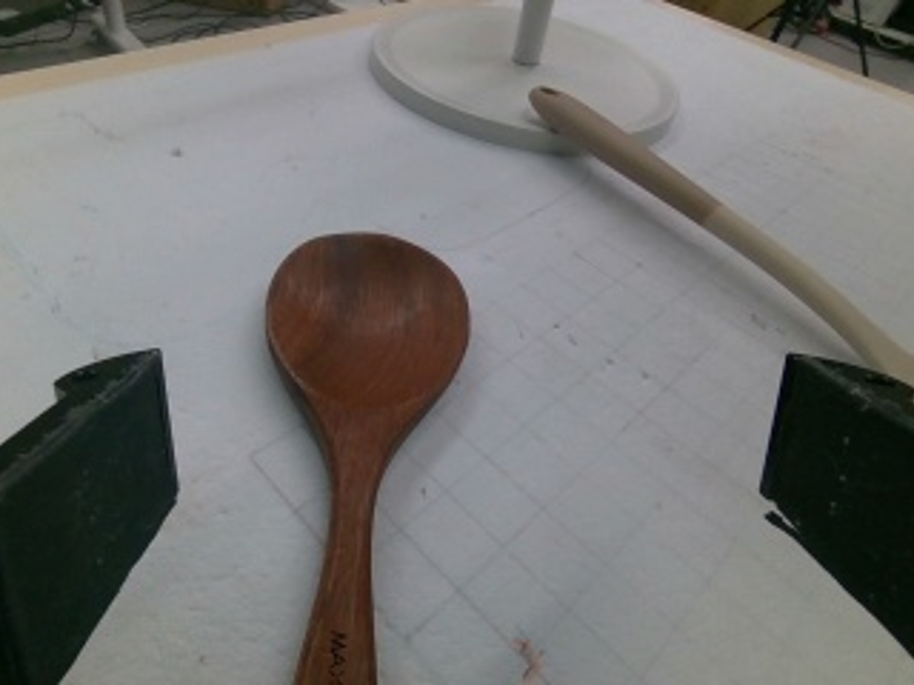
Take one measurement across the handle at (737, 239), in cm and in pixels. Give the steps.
Physical size: about 22.1 cm
Endpoints: (534, 88), (906, 364)
Apparent size = sqrt((906 - 534)^2 + (364 - 88)^2) = 463 px
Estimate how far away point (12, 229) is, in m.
0.251
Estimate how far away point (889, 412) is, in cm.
7.4
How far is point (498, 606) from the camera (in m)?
0.168
